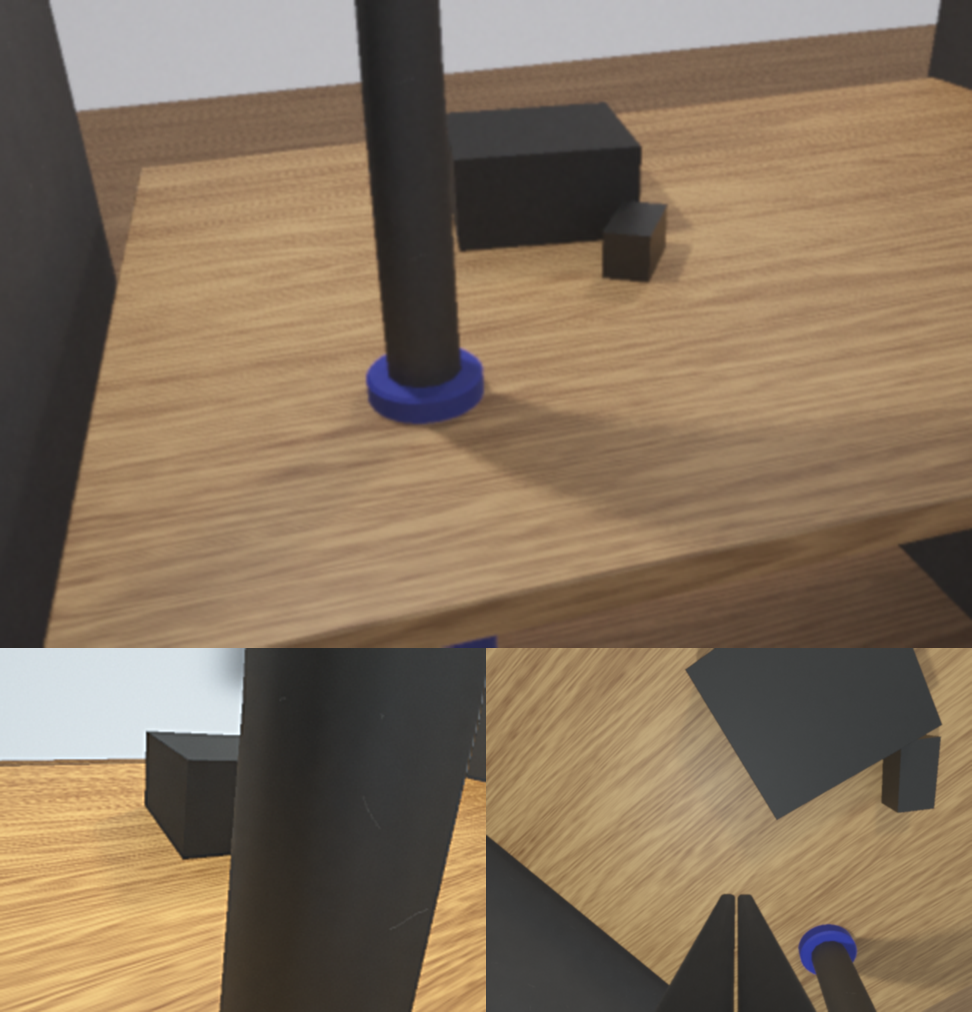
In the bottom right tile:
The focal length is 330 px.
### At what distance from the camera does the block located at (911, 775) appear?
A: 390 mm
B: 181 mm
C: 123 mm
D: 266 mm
A

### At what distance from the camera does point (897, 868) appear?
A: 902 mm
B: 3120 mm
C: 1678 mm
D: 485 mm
D

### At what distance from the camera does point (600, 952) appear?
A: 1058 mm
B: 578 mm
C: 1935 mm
B

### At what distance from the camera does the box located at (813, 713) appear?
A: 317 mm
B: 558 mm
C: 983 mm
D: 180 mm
A

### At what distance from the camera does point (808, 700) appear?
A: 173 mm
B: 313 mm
B

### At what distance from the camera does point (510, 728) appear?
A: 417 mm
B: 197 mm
A

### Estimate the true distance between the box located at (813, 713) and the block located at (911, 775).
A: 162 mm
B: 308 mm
A

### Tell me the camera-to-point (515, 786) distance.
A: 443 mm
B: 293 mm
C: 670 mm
A

